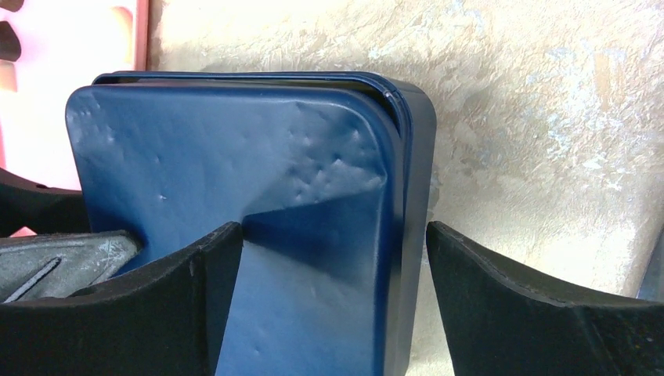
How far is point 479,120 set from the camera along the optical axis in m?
0.159

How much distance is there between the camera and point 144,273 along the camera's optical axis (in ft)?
0.293

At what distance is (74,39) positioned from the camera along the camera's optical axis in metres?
0.264

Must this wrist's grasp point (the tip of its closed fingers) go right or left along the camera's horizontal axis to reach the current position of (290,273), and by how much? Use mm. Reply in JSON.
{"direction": "left", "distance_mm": 19}

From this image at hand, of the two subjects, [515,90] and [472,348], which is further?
[515,90]

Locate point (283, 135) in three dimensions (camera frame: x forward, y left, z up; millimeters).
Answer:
(125, 20, 21)

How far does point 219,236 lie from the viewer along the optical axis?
12.3cm

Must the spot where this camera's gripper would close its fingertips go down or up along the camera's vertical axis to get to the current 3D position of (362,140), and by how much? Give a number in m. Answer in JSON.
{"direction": "up", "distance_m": 0.033}

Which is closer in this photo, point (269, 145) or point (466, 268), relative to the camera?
point (466, 268)

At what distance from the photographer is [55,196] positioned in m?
0.226

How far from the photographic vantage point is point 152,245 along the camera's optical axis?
17.9cm

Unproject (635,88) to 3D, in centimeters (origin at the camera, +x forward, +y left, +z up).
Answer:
(13.2, -11.7, 4.1)

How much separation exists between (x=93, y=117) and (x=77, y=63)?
0.482 ft

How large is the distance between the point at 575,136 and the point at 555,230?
43 mm

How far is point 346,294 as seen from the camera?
0.134 meters

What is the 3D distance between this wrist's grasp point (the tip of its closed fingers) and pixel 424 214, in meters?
0.046

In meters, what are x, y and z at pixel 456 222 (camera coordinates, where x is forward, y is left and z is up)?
(0.175, -0.061, -0.014)

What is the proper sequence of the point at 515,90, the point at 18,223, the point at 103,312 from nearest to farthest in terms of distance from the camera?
the point at 103,312
the point at 515,90
the point at 18,223

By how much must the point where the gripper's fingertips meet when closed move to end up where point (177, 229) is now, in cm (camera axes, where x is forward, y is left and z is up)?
(1.7, 7.8, -0.2)

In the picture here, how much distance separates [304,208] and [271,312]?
5.7 cm

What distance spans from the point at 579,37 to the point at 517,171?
5.9 cm

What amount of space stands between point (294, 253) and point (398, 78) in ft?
0.328

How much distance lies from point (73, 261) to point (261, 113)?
0.130 m

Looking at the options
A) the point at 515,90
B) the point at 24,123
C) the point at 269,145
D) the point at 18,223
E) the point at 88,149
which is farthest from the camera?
the point at 24,123

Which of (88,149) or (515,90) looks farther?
(88,149)

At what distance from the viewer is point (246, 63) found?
20.5 cm

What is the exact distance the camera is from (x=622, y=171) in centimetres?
14.0
